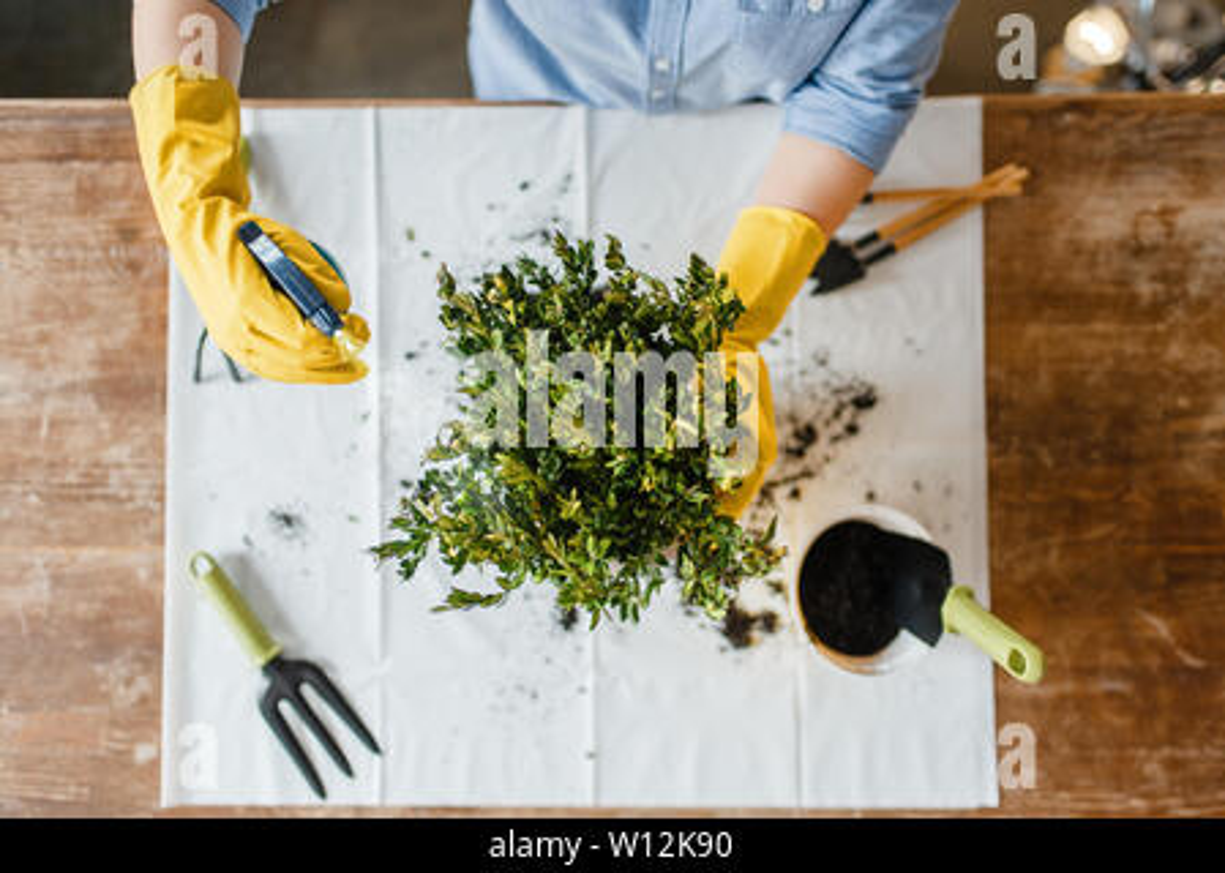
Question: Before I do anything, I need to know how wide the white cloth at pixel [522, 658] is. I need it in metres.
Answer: Something like 0.880 metres.

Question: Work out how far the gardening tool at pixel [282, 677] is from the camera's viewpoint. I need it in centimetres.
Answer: 108.8 centimetres from the camera.

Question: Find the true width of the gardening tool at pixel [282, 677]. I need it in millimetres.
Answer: I'd put it at 66 millimetres.

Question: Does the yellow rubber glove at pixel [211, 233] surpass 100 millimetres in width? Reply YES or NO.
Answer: YES.

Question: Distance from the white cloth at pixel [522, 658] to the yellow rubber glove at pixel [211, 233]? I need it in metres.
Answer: That's roughly 0.535 metres.

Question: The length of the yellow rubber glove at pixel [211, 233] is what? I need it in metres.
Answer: 0.330 metres.

